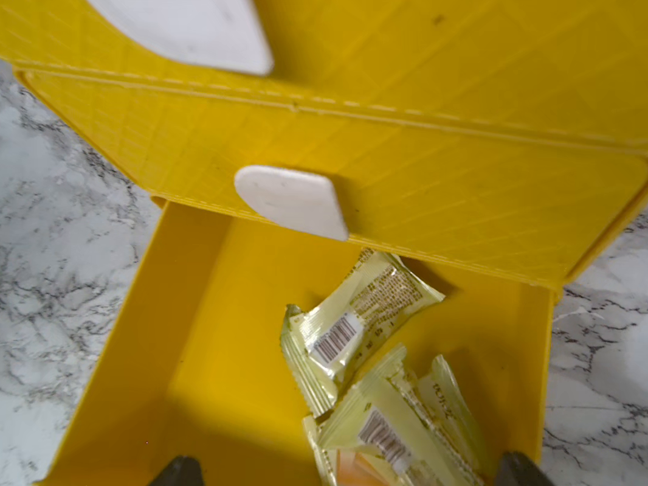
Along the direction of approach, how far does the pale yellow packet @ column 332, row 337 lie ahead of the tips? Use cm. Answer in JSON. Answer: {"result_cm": 10.4}
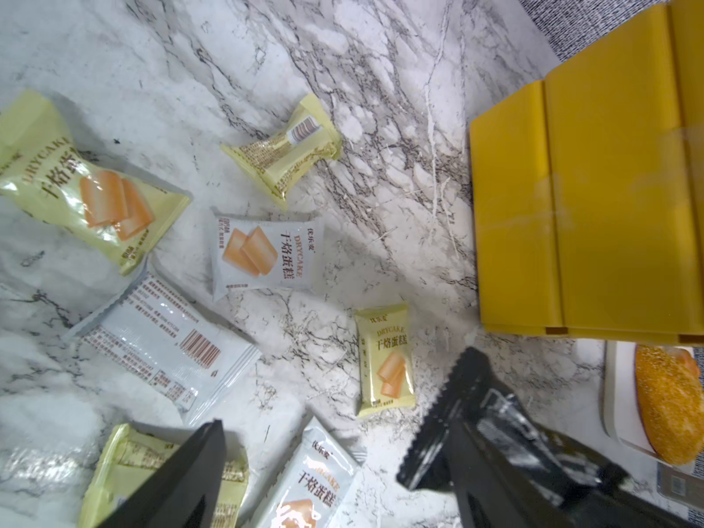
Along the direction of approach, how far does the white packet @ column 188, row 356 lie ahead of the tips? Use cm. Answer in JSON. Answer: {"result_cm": 6.5}
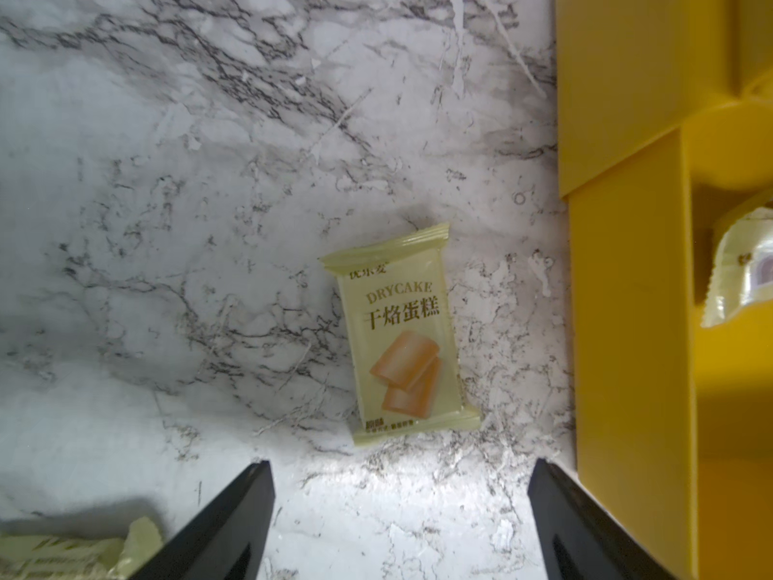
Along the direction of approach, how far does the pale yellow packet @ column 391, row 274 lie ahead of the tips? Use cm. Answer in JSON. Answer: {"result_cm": 5.8}
